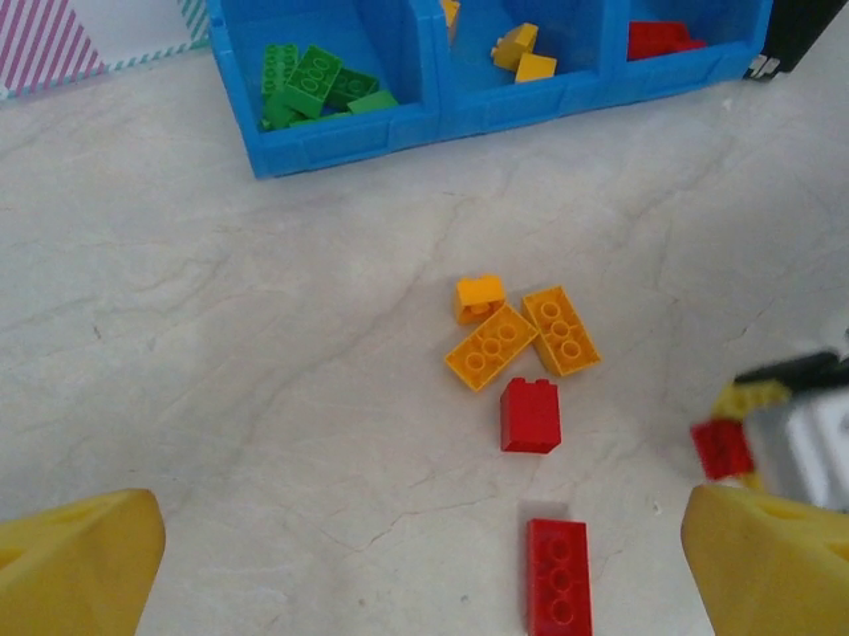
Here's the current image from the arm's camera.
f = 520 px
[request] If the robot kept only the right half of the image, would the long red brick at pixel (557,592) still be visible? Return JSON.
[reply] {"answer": "yes"}
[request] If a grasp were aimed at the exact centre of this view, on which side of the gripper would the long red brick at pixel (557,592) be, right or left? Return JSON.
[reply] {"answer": "right"}
